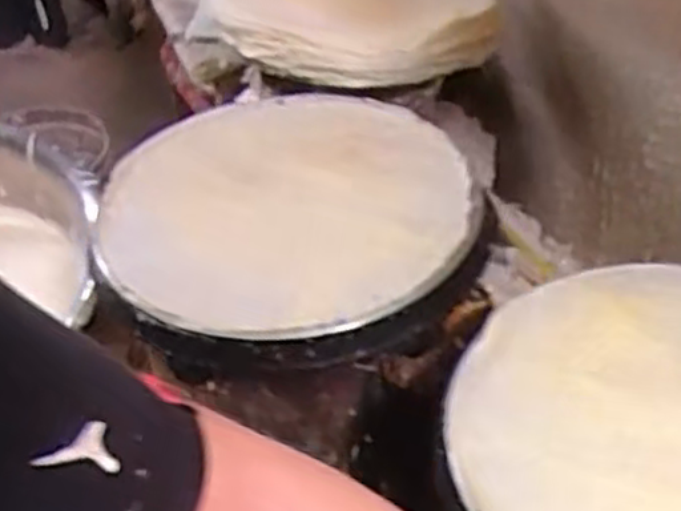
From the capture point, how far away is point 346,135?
3.517 feet

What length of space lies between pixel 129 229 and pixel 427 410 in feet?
1.146

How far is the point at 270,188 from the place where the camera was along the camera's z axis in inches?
39.55

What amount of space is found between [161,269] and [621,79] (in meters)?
0.734

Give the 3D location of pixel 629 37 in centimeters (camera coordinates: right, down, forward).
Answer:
(39.4, -29.6, 127.1)

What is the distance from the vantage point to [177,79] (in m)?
2.107

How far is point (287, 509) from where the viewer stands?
366mm

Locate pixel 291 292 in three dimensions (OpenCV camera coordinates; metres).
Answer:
(-0.046, 0.035, 0.898)

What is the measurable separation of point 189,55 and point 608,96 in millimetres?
670

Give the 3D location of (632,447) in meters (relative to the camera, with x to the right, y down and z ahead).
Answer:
(0.228, 0.150, 0.718)

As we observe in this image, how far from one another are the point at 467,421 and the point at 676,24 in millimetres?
621

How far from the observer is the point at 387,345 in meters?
0.867

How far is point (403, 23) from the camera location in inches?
47.12

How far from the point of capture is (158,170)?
3.374 feet

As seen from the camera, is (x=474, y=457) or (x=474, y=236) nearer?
(x=474, y=457)

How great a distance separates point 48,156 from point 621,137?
2.740 feet

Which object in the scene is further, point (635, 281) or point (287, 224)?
point (287, 224)

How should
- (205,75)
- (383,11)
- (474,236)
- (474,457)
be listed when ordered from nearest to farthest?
(474,457) < (474,236) < (383,11) < (205,75)

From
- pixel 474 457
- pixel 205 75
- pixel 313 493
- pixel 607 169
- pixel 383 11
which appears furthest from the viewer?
pixel 205 75

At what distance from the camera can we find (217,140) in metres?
1.066

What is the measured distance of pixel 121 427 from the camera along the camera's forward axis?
32.9cm

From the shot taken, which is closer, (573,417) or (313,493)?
(313,493)

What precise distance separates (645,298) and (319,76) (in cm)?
55.4
